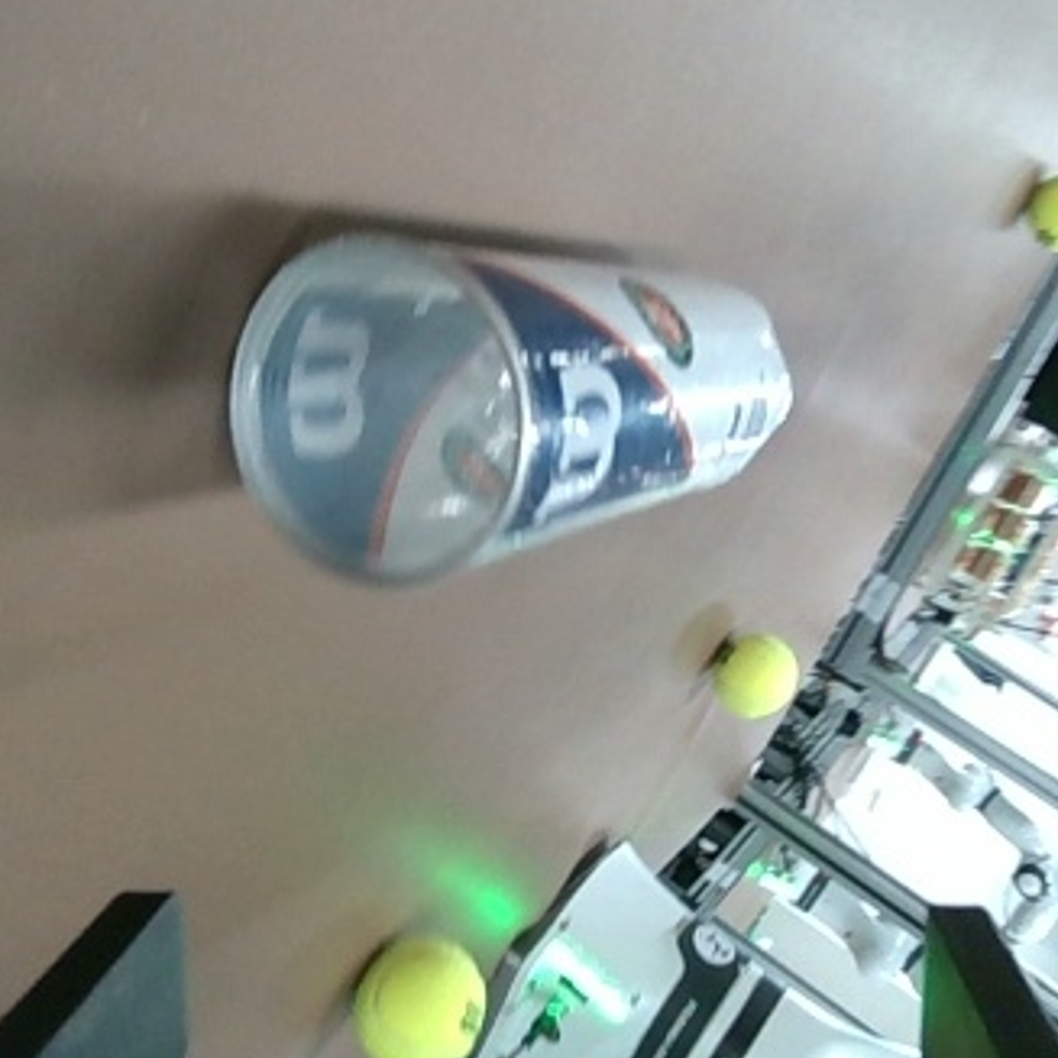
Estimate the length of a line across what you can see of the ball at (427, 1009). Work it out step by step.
True size ≈ 6.5 cm
Edge pixels: (354, 1009), (483, 1009)
Size in pixels = 483 - 354 = 129 px
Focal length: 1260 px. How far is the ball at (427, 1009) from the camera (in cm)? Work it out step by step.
Distance from the camera = focal length · true size / size in pixels = 1260 · 6.5 / 129 = 63.5 cm
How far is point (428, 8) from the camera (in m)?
0.270
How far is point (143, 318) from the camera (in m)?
0.247
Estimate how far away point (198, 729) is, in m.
0.352
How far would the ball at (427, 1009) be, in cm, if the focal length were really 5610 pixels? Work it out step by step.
Distance from the camera = focal length · true size / size in pixels = 5610 · 6.5 / 129 = 282.7 cm
